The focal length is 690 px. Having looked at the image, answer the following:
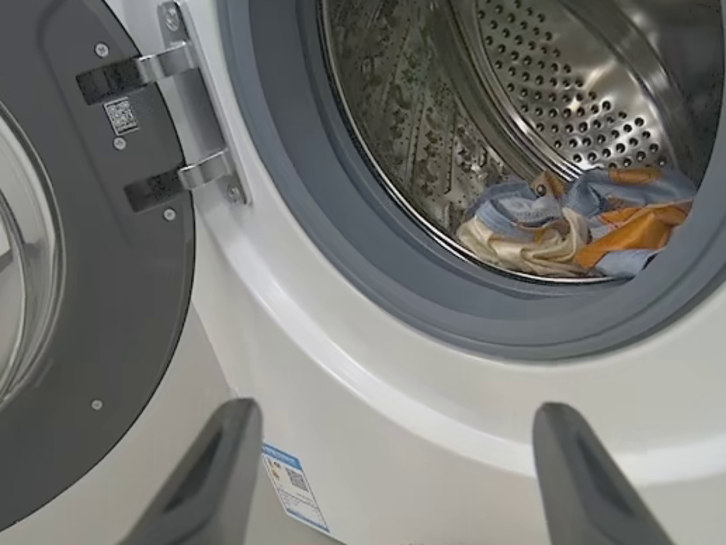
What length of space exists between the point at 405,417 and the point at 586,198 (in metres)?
0.201

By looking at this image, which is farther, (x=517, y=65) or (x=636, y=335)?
(x=517, y=65)

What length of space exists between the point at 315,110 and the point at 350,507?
352 mm

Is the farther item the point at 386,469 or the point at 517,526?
the point at 386,469

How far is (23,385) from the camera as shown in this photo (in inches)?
17.98

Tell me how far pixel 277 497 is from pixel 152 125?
0.422 metres

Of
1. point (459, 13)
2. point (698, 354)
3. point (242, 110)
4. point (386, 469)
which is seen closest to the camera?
point (698, 354)

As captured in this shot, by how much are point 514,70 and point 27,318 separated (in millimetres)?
464

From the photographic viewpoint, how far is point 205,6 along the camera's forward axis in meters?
0.435

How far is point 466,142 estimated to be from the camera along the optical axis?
0.658 metres

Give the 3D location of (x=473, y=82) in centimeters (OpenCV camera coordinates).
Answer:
(10.9, -18.0, 65.7)

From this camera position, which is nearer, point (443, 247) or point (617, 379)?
point (617, 379)

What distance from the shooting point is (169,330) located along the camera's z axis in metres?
0.501

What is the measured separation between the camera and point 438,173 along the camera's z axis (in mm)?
642

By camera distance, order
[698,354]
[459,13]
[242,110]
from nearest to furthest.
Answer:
1. [698,354]
2. [242,110]
3. [459,13]

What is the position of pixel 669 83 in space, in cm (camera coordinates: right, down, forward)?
(27.4, -16.7, 60.6)

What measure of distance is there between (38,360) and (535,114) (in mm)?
475

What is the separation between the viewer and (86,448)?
498 millimetres

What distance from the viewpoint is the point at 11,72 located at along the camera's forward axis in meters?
0.406

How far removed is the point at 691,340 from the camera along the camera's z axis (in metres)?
0.331

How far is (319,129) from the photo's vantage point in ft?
1.569

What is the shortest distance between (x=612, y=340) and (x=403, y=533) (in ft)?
0.971

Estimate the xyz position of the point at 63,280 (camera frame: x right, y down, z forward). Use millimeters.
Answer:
(-192, 5, 450)
